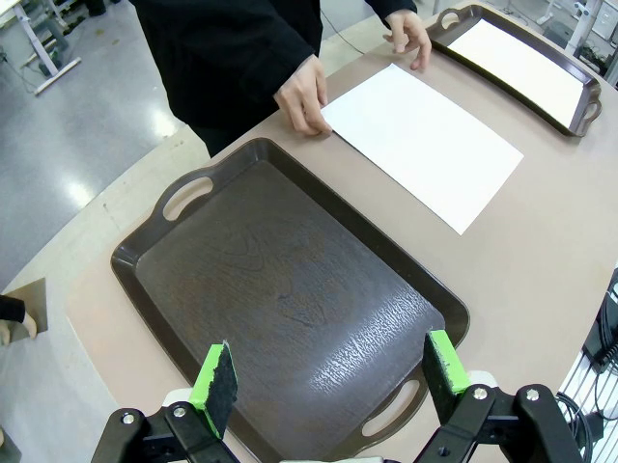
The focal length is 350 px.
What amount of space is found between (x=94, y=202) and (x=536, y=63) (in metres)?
1.91

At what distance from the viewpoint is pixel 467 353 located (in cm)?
36.8

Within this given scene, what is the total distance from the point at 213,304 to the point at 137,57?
97.80 inches

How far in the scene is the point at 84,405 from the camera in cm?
117.4

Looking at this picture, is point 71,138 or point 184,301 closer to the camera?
point 184,301

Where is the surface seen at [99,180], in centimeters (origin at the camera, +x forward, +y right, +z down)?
(159.8, -115.3, -36.7)

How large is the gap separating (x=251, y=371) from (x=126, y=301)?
0.624ft

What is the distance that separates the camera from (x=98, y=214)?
4.985 ft

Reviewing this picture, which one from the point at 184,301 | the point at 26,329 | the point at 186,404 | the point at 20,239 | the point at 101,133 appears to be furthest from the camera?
the point at 101,133

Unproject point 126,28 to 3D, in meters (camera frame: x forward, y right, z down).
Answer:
(2.245, -1.610, -1.890)

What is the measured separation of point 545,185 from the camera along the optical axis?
0.46 m

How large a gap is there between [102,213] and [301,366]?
1.59 meters

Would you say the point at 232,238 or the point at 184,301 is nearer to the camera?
the point at 184,301

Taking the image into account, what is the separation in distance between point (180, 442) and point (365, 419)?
0.30m

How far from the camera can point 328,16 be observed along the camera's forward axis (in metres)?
2.00

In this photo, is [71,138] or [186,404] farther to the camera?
[71,138]

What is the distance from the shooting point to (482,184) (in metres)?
0.46

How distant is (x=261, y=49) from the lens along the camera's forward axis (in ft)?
1.39

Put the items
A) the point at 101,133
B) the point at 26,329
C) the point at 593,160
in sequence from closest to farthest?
the point at 593,160, the point at 26,329, the point at 101,133

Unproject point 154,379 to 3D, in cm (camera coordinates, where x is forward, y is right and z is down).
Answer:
(36.6, -19.3, 15.5)

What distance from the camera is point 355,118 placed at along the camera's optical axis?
511 mm

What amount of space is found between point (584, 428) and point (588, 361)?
13.5 cm

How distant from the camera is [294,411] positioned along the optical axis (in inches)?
13.53
